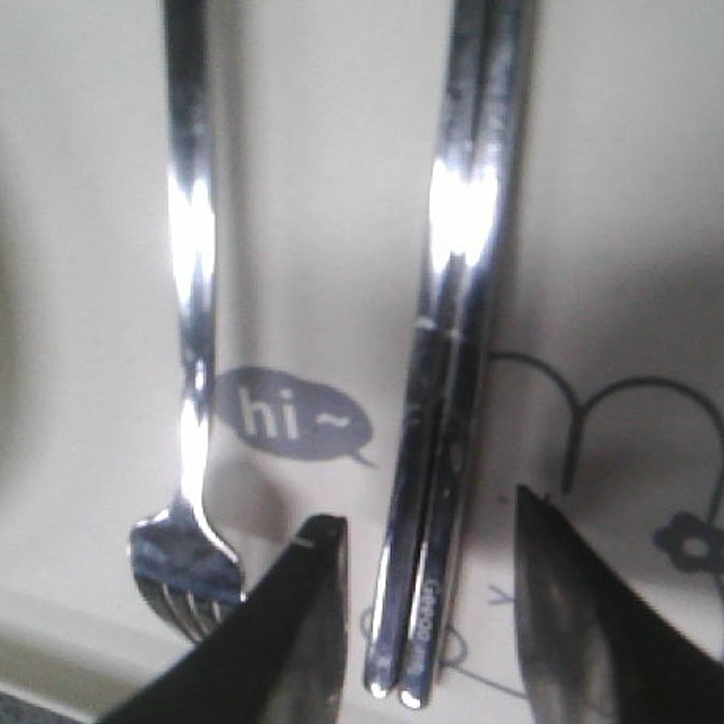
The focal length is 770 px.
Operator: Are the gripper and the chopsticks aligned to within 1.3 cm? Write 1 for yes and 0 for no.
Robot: 0
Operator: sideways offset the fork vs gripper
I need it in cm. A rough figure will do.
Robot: left: 4
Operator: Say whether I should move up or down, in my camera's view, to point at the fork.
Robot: up
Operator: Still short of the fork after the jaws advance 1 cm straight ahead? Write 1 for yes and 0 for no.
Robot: 1
